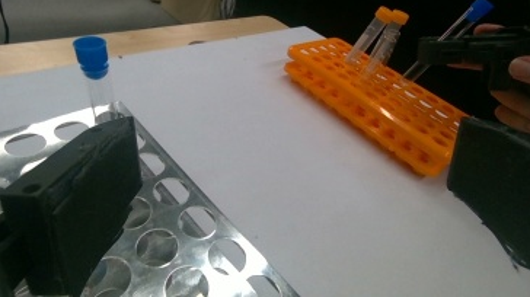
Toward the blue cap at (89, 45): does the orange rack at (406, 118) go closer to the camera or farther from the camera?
Closer

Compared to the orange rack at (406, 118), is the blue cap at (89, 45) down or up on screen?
Up

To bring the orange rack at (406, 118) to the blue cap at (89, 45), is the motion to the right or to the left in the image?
Left

